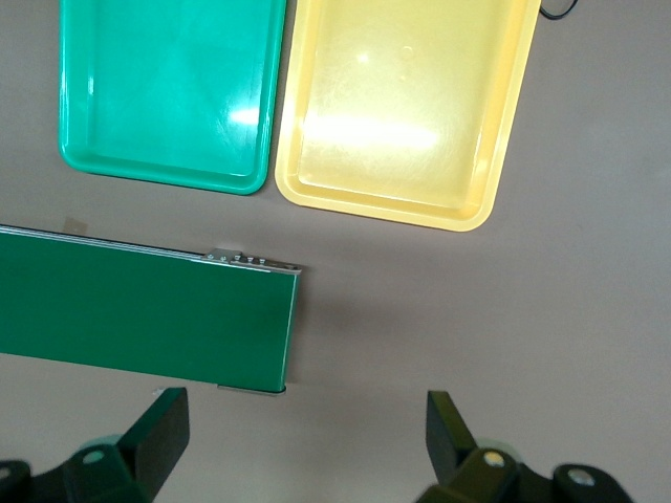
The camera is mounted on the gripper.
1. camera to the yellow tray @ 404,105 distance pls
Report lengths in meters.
Roughly 0.490 m.
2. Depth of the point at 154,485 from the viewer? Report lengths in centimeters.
Looks like 12.2 cm.
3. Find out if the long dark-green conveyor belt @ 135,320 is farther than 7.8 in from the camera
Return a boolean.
true
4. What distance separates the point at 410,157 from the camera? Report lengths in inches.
It's 19.8 in away.
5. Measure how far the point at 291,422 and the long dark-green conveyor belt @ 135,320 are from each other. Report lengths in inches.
I get 10.2 in.
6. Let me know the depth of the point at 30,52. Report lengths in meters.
The depth is 0.486 m.
